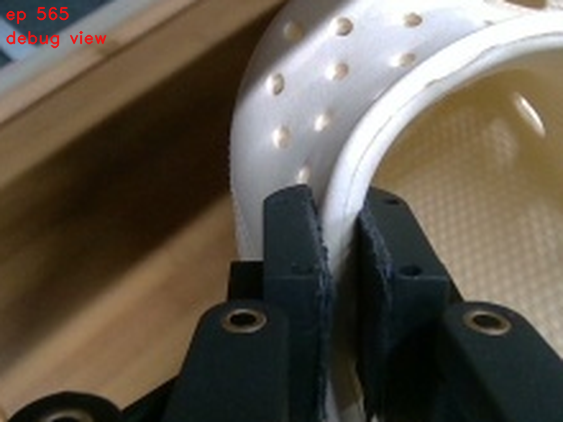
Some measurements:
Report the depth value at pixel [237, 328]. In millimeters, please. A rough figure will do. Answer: Pixel [237, 328] sits about 69 mm away.
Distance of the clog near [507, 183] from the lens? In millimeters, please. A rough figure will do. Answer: Looks like 178 mm.
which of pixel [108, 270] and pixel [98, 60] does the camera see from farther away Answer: That's pixel [98, 60].
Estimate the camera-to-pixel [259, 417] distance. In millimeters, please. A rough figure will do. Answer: About 56 mm from the camera.
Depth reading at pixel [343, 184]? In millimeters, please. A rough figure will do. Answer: About 94 mm.
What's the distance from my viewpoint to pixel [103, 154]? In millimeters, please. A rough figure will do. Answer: It's roughly 286 mm from the lens.
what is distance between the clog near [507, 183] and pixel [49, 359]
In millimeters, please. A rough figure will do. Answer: Approximately 186 mm.
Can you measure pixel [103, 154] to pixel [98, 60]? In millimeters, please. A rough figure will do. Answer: Roughly 75 mm in a straight line.
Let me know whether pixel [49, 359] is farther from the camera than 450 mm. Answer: no
